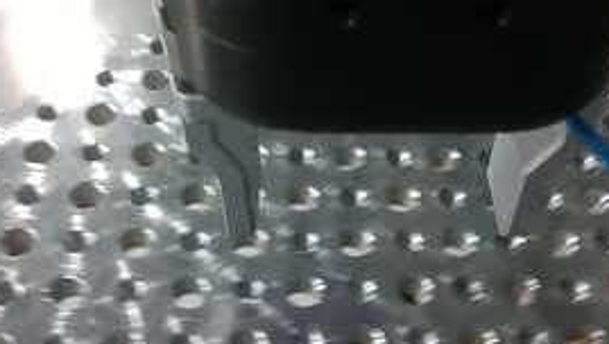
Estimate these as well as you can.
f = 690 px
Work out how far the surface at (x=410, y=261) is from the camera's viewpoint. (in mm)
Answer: 181 millimeters
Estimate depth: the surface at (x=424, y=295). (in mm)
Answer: 175 millimeters
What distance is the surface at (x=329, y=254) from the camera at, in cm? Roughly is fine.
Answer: 18 centimeters
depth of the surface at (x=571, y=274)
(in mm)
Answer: 182 millimeters
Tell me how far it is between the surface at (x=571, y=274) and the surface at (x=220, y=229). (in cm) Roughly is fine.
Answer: 9 centimeters
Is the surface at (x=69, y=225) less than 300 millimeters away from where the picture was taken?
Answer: yep
